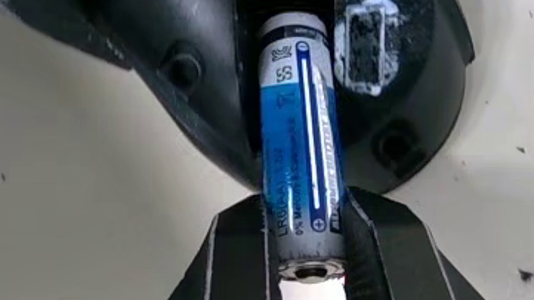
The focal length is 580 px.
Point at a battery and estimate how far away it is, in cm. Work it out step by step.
Location: (303, 186)
Edges: (264, 150), (338, 144)
Span in the image = √((338 − 264)² + (150 − 144)²) = 74 px
Actual span ≈ 1.3 cm
Distance = focal length × actual span ÷ span in the image = 580 × 1.3 ÷ 74 = 10.2 cm
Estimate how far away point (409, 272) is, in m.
0.070
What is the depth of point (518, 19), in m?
0.132
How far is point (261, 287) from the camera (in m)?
0.070
